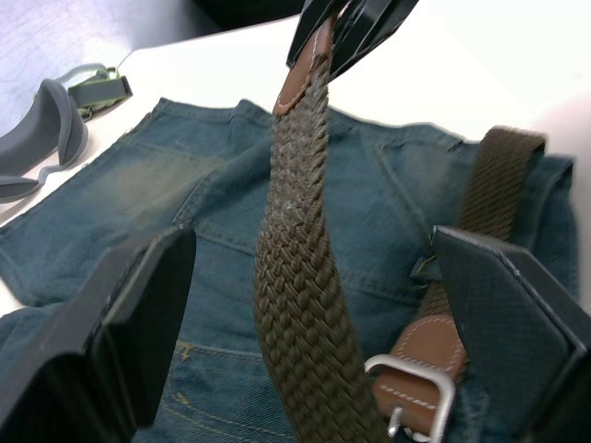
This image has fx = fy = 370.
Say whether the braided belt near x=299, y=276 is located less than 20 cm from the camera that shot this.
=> yes
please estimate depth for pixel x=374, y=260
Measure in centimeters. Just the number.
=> 24.3
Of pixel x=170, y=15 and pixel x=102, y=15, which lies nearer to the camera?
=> pixel x=102, y=15
